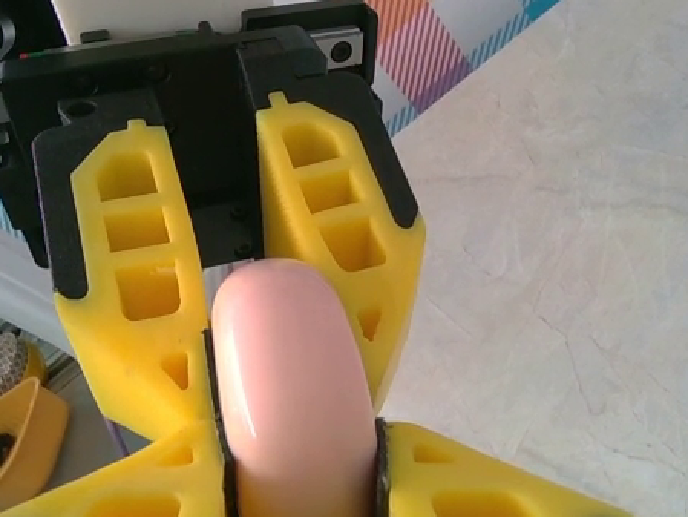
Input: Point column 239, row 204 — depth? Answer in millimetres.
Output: Its depth is about 157 millimetres.
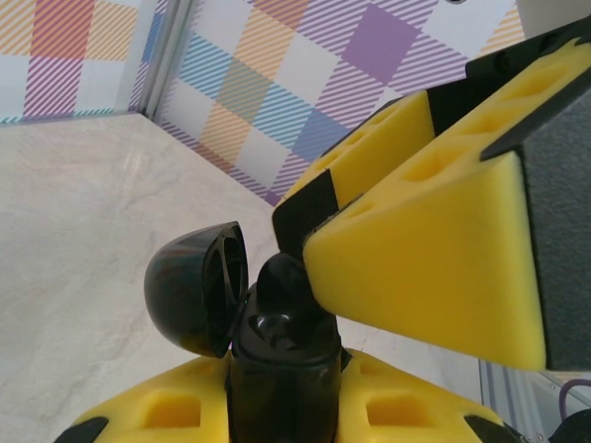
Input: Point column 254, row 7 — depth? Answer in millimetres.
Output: Its depth is about 658 millimetres.
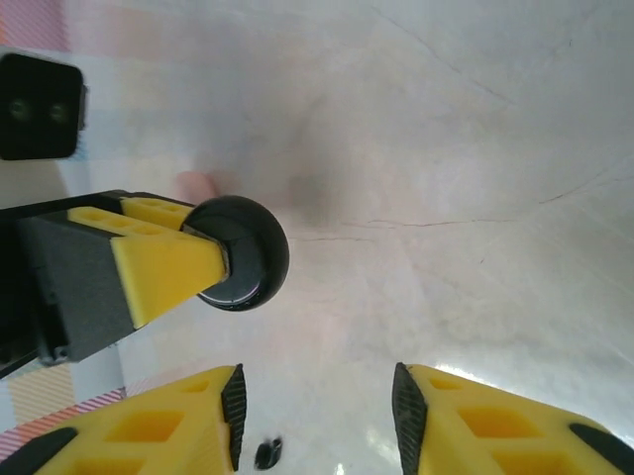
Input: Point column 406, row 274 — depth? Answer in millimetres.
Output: Its depth is about 149 millimetres.
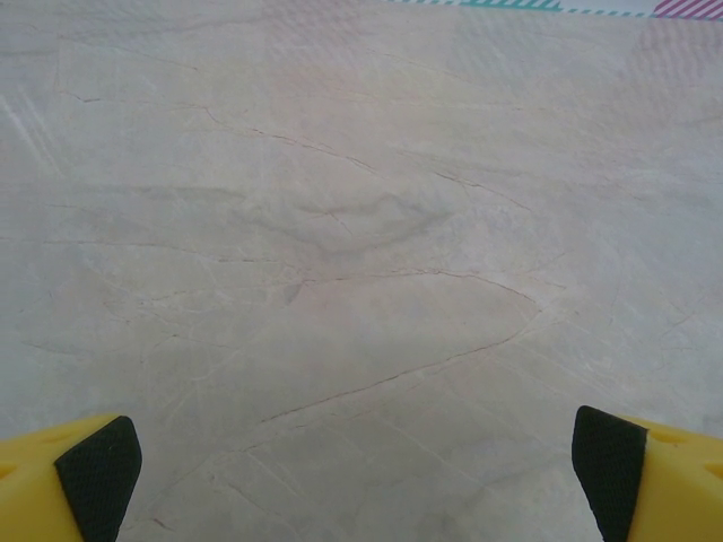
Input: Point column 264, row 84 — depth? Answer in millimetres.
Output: Its depth is about 273 millimetres.
